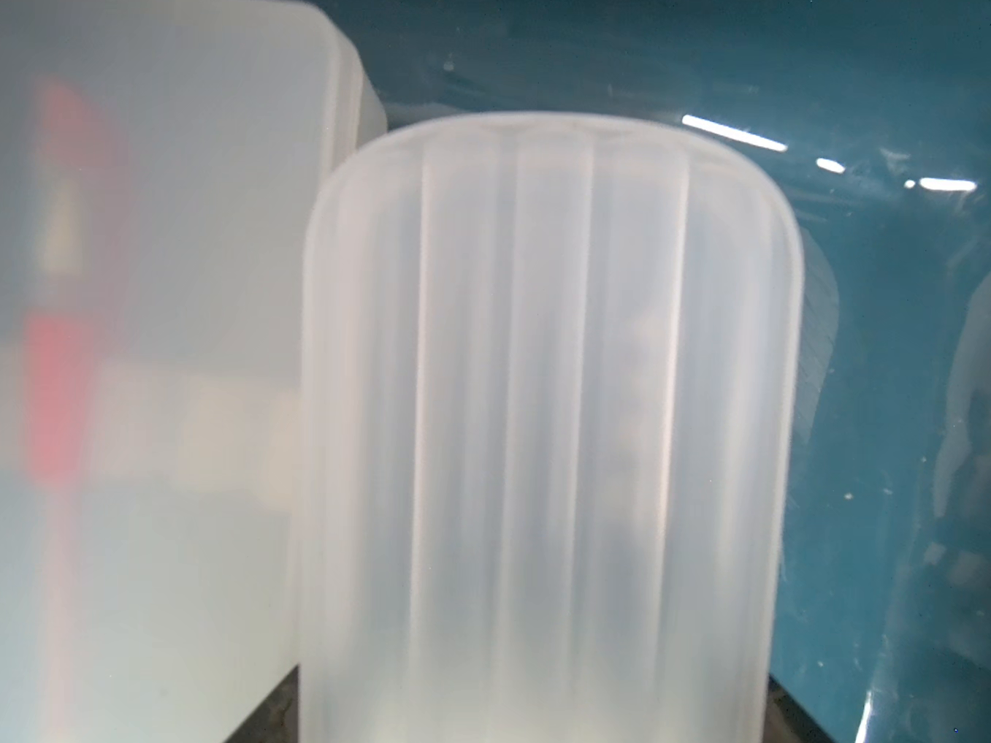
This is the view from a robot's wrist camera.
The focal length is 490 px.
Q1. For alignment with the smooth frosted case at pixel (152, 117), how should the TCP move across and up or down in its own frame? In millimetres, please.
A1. In the gripper's own frame, pointing the fingers straight at the smooth frosted case at pixel (152, 117) calls for a shift of 66 mm left and 92 mm up.

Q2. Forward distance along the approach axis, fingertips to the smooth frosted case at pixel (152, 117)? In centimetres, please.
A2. Measured along the approach axis, the fingertips are short of the smooth frosted case at pixel (152, 117) by 3.5 cm.

